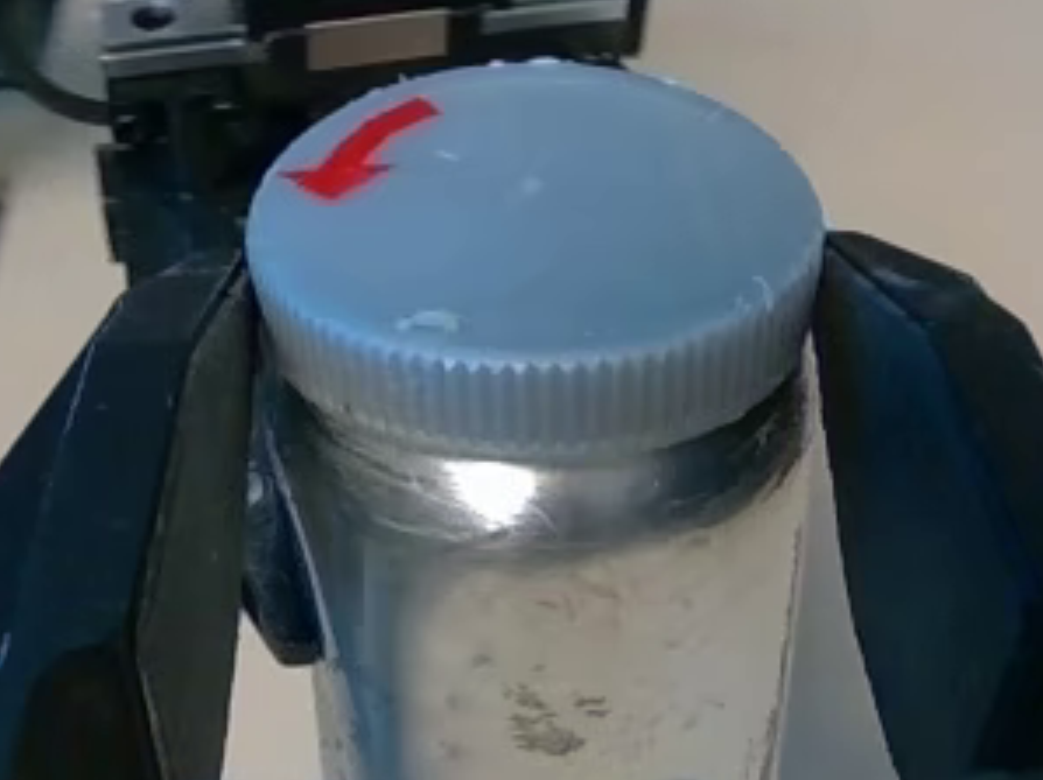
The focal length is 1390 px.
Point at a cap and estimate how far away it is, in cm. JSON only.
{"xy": [540, 257], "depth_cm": 11.7}
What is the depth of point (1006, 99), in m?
0.455
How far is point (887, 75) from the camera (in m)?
0.468
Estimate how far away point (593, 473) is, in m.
0.116
